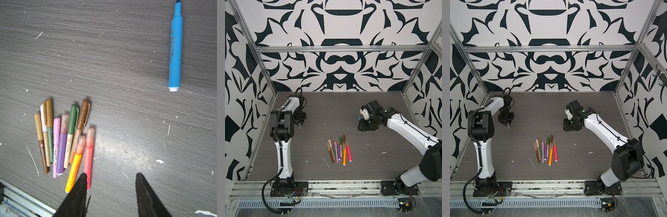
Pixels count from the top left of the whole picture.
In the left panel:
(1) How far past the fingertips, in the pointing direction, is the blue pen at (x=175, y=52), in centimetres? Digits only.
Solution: 13.6
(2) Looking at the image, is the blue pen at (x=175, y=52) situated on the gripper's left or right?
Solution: right
